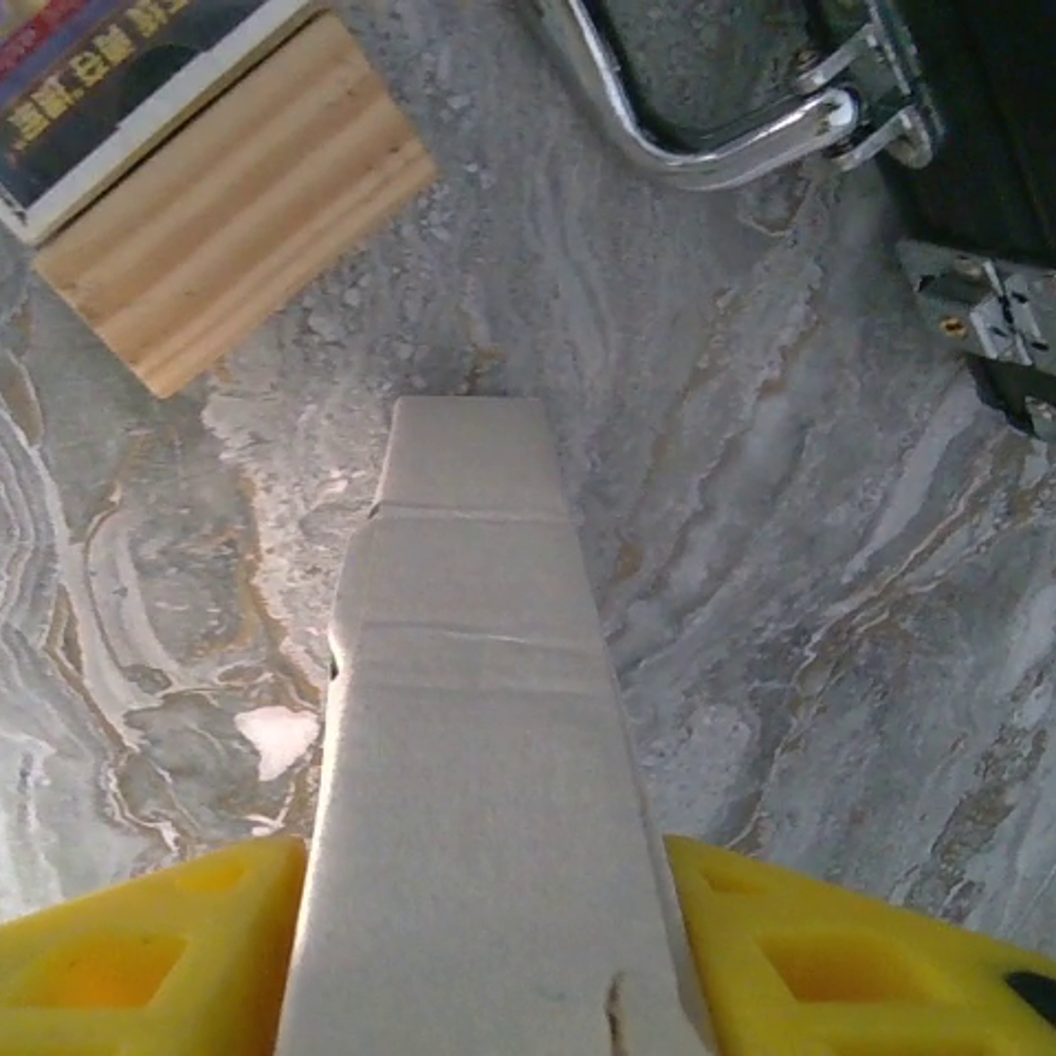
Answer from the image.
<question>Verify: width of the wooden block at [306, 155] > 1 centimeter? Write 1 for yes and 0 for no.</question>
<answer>1</answer>
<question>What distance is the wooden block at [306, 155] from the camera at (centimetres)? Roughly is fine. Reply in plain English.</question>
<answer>The estimated depth of the wooden block at [306, 155] from the camera is 13 centimeters.</answer>
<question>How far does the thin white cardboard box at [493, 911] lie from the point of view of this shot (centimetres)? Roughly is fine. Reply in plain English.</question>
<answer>From the lens, the thin white cardboard box at [493, 911] is about 6 centimeters away.</answer>
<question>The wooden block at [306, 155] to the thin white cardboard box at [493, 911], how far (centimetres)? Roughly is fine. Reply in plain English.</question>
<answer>As the crow flies, the wooden block at [306, 155] to the thin white cardboard box at [493, 911] is 11 centimeters.</answer>
